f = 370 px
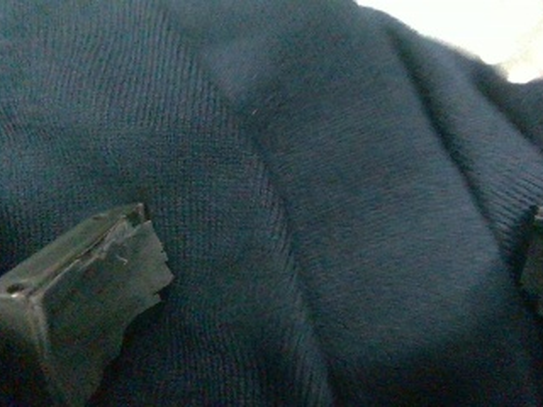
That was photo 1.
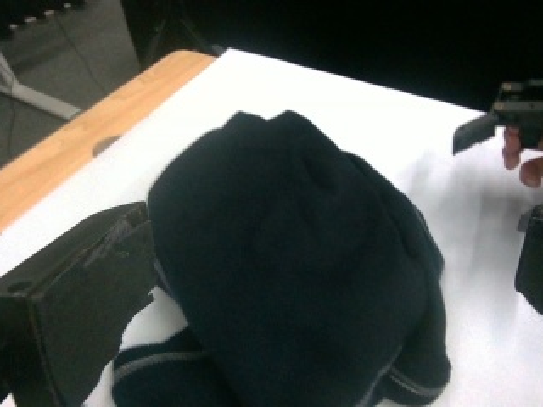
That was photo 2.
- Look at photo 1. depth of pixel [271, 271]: 92 mm.
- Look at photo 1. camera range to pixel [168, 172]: 95 mm.
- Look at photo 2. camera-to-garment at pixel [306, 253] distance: 243 mm.
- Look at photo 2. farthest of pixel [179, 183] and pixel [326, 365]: Pixel [179, 183].
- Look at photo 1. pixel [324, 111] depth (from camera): 98 mm.
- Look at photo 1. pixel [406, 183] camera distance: 92 mm.
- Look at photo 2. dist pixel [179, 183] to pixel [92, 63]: 1876 mm.
